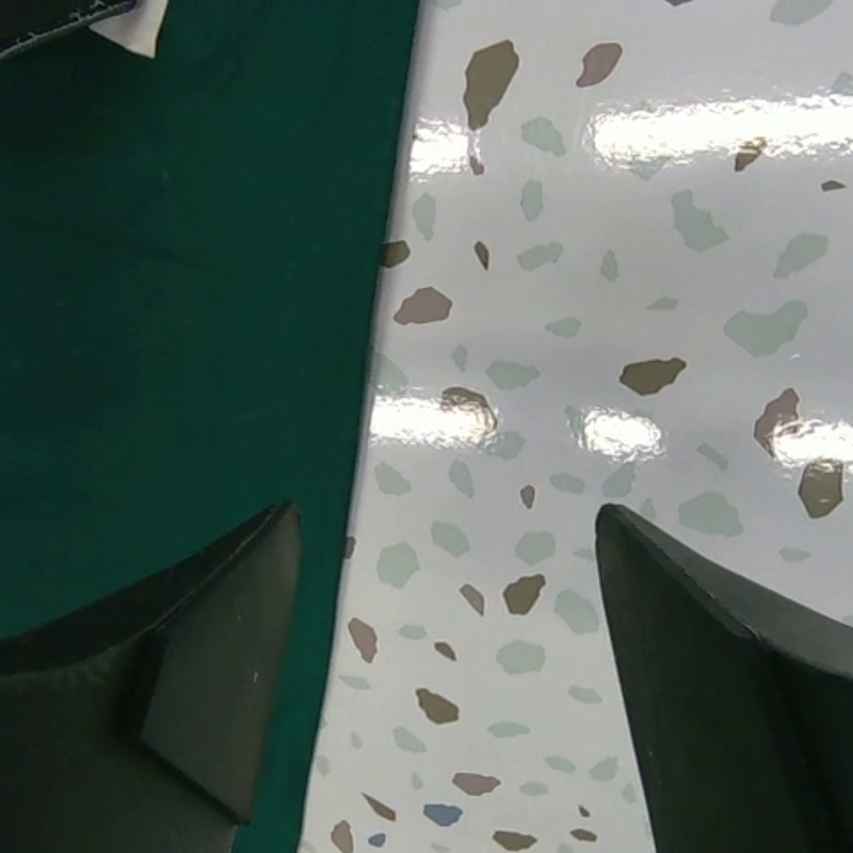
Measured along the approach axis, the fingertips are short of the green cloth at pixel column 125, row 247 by 139 millimeters.
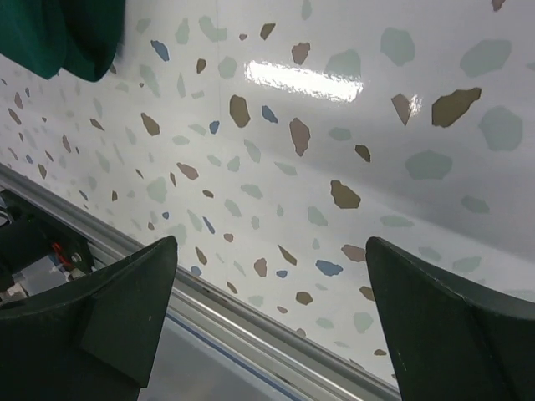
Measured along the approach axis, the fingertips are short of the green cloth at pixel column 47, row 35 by 125 millimeters.
